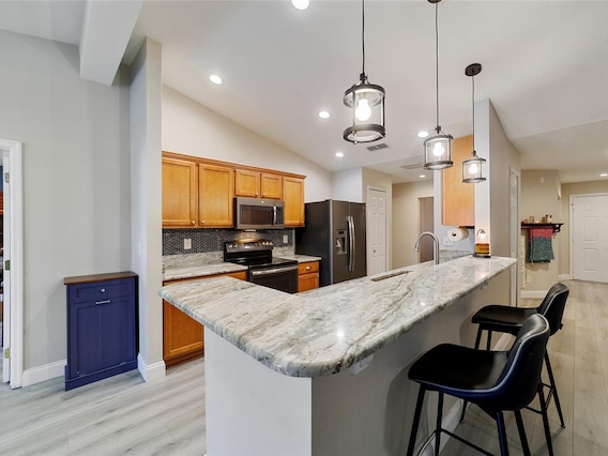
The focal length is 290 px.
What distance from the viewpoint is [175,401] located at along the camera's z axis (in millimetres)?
2242

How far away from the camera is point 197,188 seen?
11.2ft

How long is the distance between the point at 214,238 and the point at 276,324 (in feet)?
10.6

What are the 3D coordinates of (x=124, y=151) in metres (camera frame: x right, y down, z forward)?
(-1.84, -0.79, 2.99)

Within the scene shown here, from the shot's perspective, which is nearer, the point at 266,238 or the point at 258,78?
the point at 258,78

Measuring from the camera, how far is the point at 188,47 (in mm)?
2757

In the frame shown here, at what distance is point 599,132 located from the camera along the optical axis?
3302mm

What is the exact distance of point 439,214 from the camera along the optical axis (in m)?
3.81

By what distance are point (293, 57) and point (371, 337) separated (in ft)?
9.00

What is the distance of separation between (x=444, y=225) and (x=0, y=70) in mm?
4766

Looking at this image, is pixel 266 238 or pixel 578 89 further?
pixel 266 238

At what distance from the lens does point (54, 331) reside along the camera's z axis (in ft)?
8.73

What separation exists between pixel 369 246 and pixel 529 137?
286cm

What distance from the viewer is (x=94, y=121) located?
9.29 ft

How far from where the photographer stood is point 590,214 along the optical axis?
6.48m

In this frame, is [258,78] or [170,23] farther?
[258,78]

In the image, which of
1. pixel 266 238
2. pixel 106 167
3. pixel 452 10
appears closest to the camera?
pixel 452 10

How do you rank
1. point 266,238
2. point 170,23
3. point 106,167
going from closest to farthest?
point 170,23 < point 106,167 < point 266,238

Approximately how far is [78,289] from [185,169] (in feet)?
5.11

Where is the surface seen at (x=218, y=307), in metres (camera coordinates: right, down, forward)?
(-0.30, 0.29, 1.03)

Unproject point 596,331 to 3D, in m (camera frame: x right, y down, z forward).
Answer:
(3.70, 1.31, 3.50)

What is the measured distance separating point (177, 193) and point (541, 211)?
670 centimetres

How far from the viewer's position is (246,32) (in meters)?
2.49
